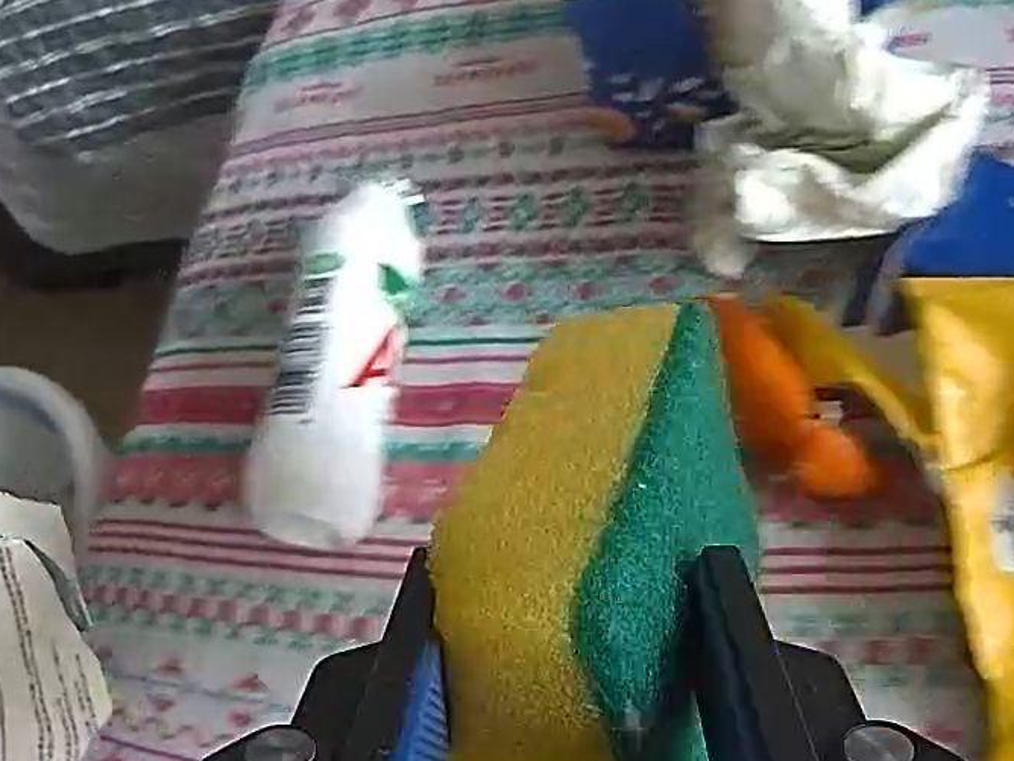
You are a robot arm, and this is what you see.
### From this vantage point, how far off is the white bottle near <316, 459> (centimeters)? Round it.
24 centimeters.

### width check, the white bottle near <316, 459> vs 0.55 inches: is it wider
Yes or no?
Yes.

